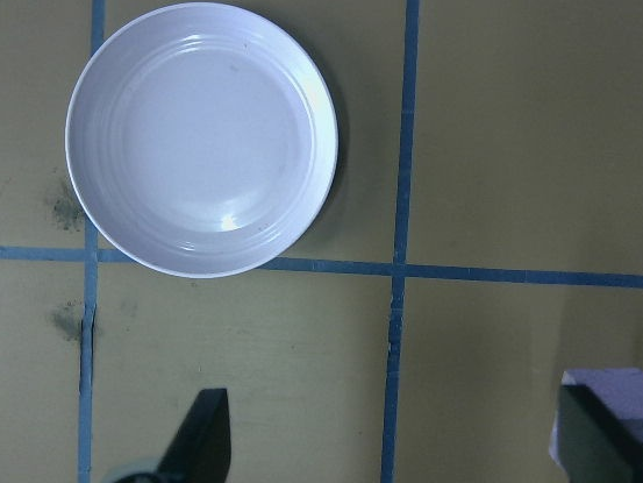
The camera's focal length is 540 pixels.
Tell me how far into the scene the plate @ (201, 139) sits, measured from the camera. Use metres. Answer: 0.408 metres.
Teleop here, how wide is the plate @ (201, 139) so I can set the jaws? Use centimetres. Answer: 19.7 centimetres.
